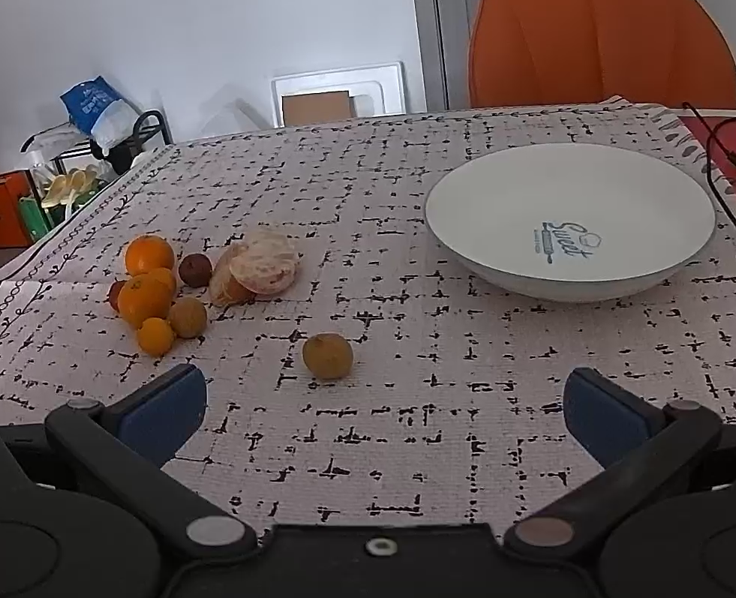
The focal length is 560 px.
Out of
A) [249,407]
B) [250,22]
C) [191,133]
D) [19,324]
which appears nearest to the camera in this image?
[249,407]

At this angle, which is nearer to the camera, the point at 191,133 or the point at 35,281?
the point at 35,281

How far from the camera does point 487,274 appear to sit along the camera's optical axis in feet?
1.094

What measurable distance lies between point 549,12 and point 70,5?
190.2 centimetres

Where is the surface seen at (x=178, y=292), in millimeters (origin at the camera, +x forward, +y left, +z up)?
(422, 148, 3)

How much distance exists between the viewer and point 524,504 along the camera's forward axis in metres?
0.231

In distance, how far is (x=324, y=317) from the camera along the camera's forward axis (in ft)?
1.208

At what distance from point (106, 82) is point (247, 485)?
2.179 meters

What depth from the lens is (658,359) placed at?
285mm

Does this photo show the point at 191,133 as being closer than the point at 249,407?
No

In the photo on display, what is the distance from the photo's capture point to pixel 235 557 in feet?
0.183

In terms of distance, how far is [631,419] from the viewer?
95 mm

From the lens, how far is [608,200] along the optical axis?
41.0 centimetres

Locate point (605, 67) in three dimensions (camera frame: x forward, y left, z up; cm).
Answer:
(84.0, -40.8, 39.0)

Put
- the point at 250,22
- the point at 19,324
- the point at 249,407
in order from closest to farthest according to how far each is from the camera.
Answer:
the point at 249,407 → the point at 19,324 → the point at 250,22

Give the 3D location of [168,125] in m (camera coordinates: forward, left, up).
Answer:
(2.040, 0.795, 0.668)

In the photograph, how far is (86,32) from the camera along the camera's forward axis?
183.2 cm

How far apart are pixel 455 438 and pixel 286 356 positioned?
0.121 meters

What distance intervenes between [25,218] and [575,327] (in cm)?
251.9

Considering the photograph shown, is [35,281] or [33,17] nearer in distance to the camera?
[35,281]

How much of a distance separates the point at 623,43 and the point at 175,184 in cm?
75.4

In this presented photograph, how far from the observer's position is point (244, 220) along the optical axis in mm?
487

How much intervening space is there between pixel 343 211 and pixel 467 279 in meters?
0.146
